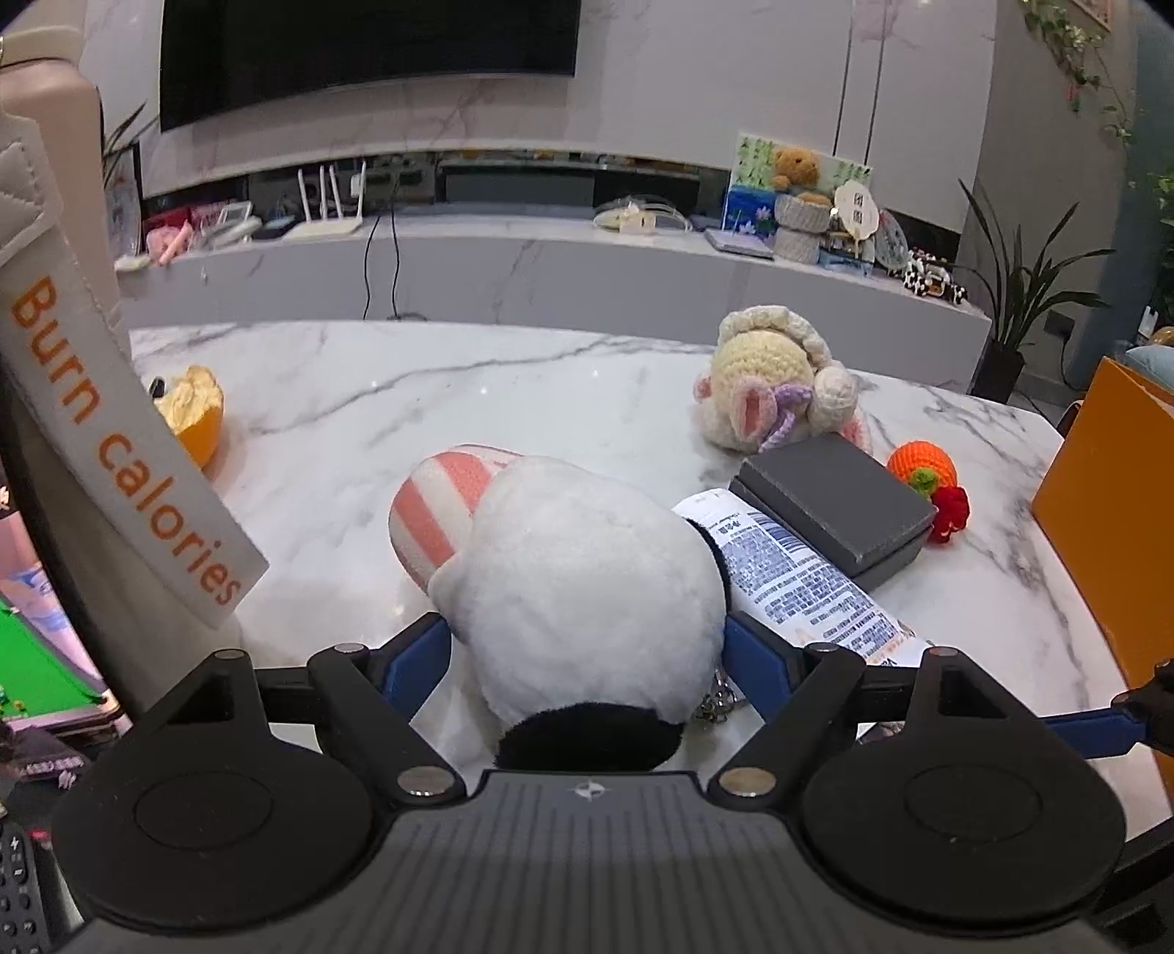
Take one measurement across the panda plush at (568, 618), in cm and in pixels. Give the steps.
True span ≈ 7.3 cm
Edges: (429, 597), (722, 641)
Span in pixels = √((722 - 429)² + (641 - 597)²) = 296 px
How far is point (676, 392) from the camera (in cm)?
34.8
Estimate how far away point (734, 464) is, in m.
0.29
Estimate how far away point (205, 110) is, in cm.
93.6
